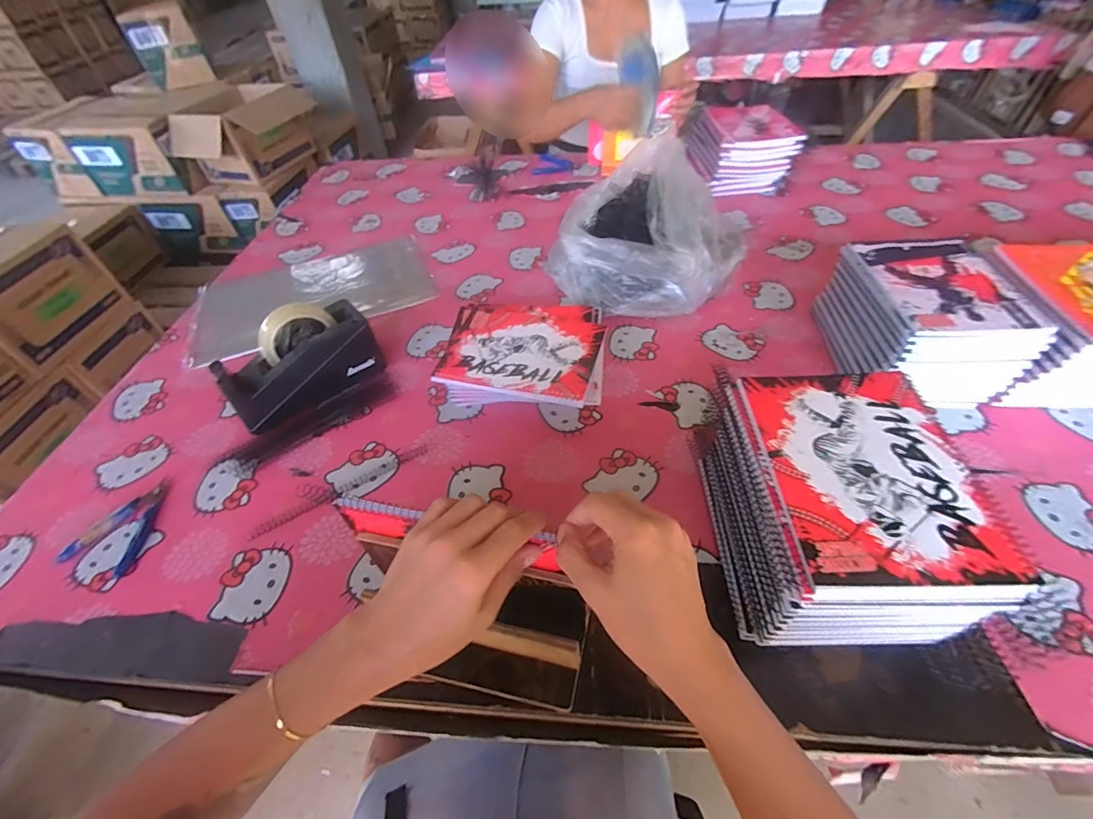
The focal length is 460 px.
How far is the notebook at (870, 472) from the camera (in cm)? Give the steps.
Edges: (736, 383), (1038, 583)
Physical size ≈ 29.2 cm
Size in pixels = √((1038 − 736)² + (583 − 383)²) = 362 px
Depth = focal length × physical size ÷ size in pixels = 460 × 29.2 ÷ 362 = 37.1 cm
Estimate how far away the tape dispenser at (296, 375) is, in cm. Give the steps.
Edges: (223, 396), (367, 320)
Physical size ≈ 22.2 cm
Size in pixels = √((367 − 223)² + (396 − 320)²) = 163 px
Depth = focal length × physical size ÷ size in pixels = 460 × 22.2 ÷ 163 = 62.7 cm
